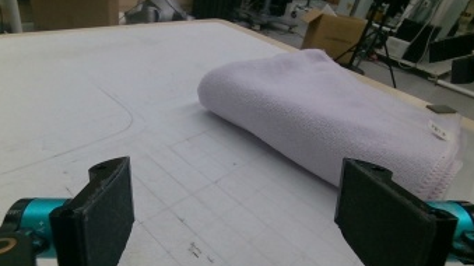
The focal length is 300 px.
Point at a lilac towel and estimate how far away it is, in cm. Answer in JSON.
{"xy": [326, 118], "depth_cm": 21.1}
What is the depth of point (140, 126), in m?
0.245
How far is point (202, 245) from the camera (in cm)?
16.4
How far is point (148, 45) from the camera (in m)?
0.401
